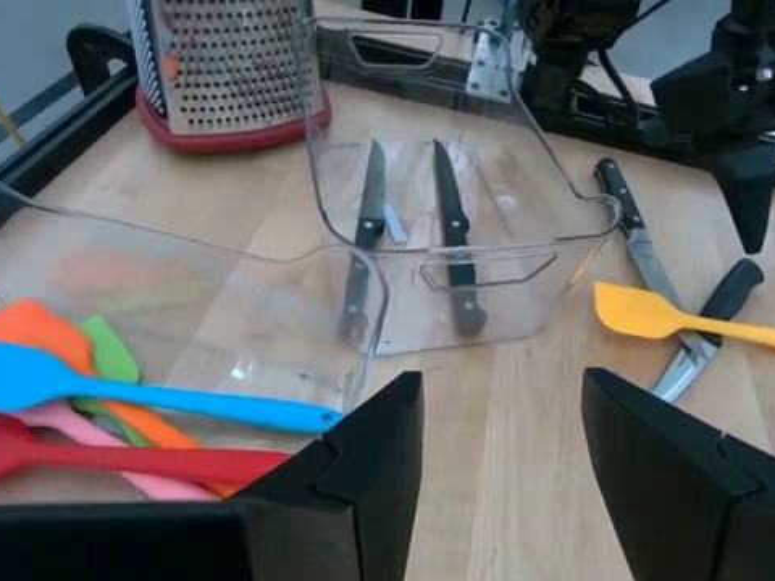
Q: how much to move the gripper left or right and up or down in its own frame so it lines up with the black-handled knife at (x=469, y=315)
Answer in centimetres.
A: 0.1 cm to the right and 6.5 cm down
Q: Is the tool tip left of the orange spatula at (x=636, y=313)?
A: Yes
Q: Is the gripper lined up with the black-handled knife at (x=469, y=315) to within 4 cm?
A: No
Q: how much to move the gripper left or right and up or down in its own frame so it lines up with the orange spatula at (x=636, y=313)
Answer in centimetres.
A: 12.0 cm to the right and 8.2 cm down
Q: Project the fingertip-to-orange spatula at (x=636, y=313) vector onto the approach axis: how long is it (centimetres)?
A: Approximately 24.4 cm
